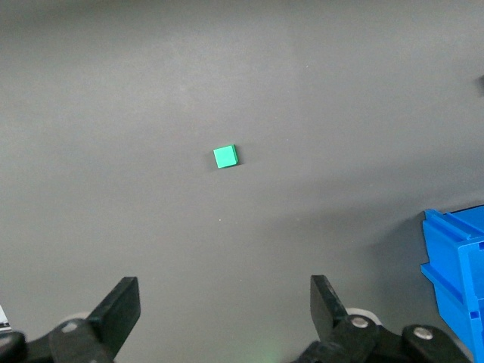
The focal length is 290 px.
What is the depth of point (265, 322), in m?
0.650
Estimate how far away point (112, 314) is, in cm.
12.1
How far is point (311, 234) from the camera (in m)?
0.600
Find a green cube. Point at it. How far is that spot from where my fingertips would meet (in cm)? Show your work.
Where the fingertips would meet: pixel (225, 295), depth ≈ 16.4 cm
Green cube: pixel (224, 156), depth ≈ 56.3 cm
Ahead = object depth - fingertip depth = 56.3 - 16.4 = 39.9 cm
Right of the fingertips ≈ -2.7 cm
Down from the fingertips ≈ -11.6 cm
Total distance = √(ahead² + right² + down²) = √(39.9² + (-2.7)² + (-11.6)²) = 41.6 cm
